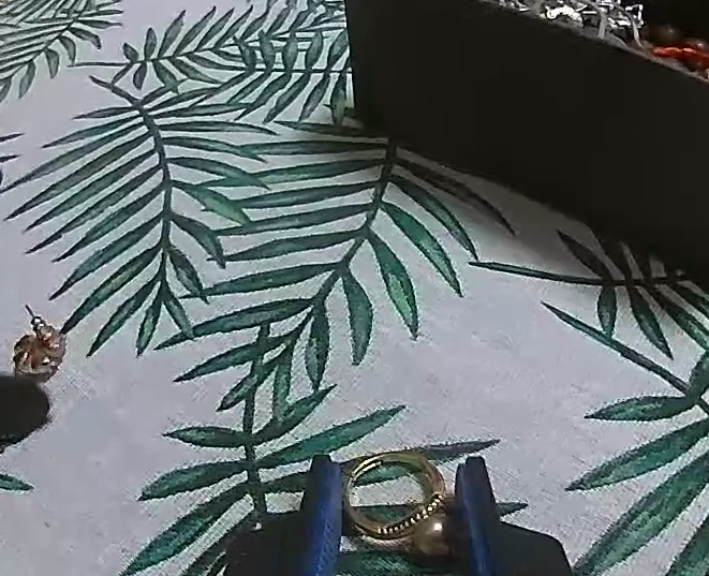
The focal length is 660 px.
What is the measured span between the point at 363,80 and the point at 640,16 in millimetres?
109

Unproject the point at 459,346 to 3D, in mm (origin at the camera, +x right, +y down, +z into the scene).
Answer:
(25, 14, 153)

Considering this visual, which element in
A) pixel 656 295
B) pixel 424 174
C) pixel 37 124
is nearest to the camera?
pixel 656 295

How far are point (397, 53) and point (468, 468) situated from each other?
0.394ft

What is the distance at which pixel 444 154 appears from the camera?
0.198 meters

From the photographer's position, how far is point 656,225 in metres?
0.159

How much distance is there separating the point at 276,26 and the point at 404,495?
215 millimetres

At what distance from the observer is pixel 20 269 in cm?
18.2

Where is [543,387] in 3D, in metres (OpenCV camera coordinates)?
(0.042, 0.022, 0.144)

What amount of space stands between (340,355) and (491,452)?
0.138ft

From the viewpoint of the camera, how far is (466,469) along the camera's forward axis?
117 millimetres

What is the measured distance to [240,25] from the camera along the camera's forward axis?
0.275 metres

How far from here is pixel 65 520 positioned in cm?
13.0

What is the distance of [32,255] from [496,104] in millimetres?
143

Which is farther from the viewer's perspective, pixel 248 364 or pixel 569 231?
pixel 569 231

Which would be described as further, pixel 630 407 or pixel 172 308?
pixel 172 308

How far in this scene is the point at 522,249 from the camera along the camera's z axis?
0.567 ft

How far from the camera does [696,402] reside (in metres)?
0.137

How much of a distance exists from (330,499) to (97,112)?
192 mm

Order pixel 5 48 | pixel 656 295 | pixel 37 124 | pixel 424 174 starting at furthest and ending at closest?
1. pixel 5 48
2. pixel 37 124
3. pixel 424 174
4. pixel 656 295

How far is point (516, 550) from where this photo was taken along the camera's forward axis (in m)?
0.091

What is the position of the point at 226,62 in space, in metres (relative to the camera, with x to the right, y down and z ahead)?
(-0.052, -0.091, 0.253)

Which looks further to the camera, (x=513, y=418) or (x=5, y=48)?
(x=5, y=48)
